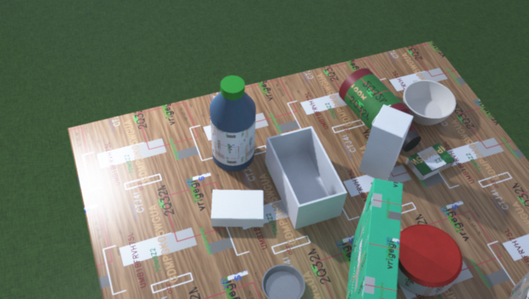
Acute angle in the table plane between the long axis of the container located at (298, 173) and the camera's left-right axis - 70 deg
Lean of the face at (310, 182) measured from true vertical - 90 deg
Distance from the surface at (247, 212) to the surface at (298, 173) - 11 cm
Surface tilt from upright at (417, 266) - 90 deg
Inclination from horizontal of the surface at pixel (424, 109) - 0 deg
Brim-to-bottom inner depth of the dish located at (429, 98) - 3 cm
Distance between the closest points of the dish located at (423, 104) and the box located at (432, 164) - 3 cm
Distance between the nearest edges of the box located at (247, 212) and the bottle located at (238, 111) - 4 cm
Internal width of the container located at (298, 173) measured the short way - 6 cm
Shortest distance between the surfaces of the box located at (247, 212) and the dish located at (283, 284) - 6 cm
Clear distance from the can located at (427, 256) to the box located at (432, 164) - 9 cm
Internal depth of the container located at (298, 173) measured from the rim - 5 cm
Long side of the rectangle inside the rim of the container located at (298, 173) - 11 cm
